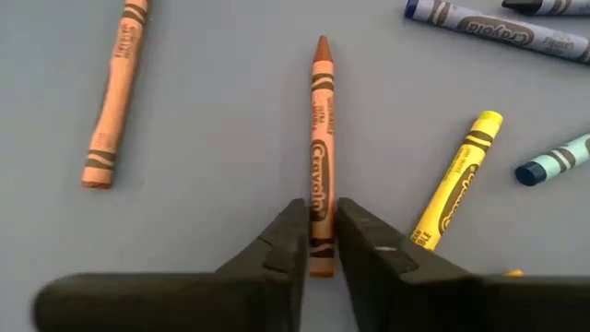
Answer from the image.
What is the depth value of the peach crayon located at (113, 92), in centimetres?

11.1 cm from the camera.

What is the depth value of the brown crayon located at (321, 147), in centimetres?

10.7 cm from the camera.

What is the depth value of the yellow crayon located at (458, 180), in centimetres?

10.6 cm from the camera.

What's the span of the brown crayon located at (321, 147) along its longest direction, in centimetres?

around 9.0 cm

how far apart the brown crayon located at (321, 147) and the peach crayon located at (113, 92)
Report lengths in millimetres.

It comes to 80 mm.

